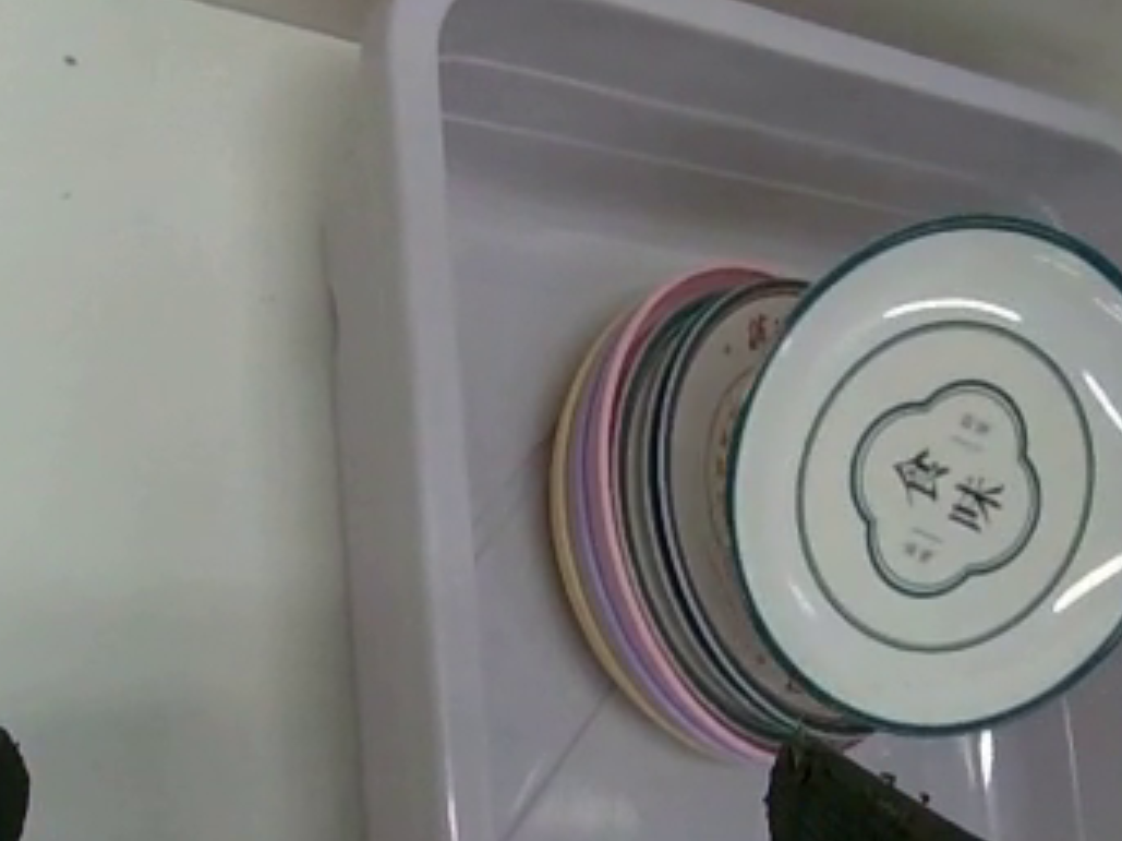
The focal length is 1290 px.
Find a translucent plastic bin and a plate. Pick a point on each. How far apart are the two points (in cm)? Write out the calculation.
Translucent plastic bin: at (580, 125), depth ≈ 46.3 cm
Plate: at (950, 518), depth ≈ 45.5 cm
Gap in the image plane ≈ 19.3 cm
Depth gap = 46.3 − 45.5 = 0.8 cm
Straight-line distance = √(gap in the image plane² + depth gap²) = √(19.3² + 0.8²) = 19.3 cm
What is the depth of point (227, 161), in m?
0.45
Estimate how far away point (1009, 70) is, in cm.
52.9
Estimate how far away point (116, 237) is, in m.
0.42
